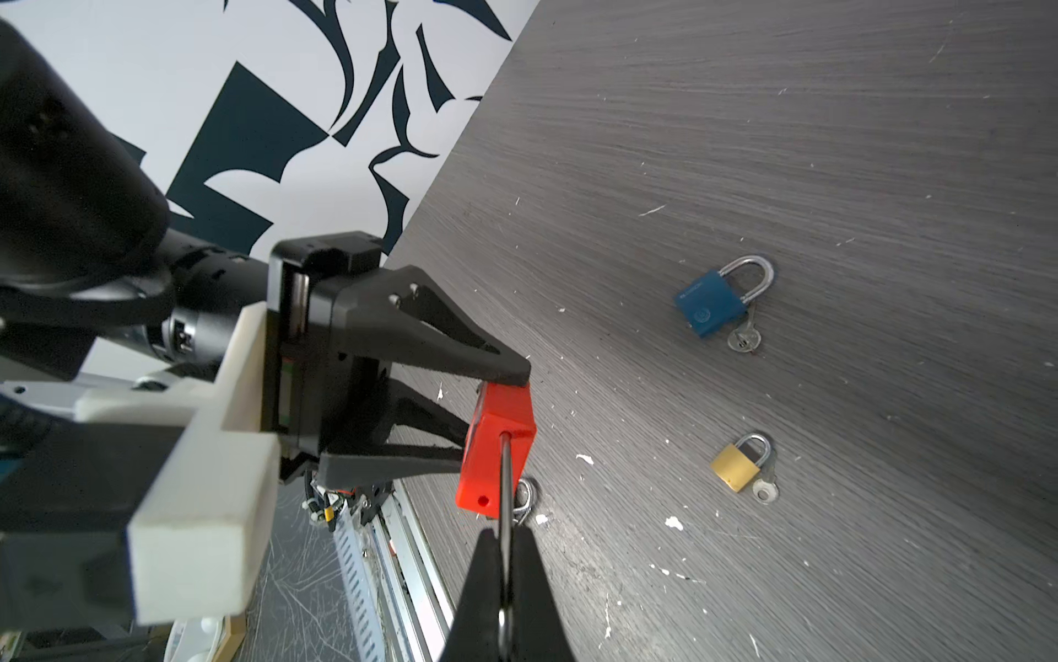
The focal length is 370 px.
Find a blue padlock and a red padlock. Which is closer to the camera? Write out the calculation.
Blue padlock: at (711, 304), depth ≈ 26.3 cm
Red padlock: at (505, 403), depth ≈ 14.0 cm
Comparison: 14.0 < 26.3
Closer: red padlock
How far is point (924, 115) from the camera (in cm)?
23.2
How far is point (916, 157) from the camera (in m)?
0.228
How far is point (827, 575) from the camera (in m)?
0.193
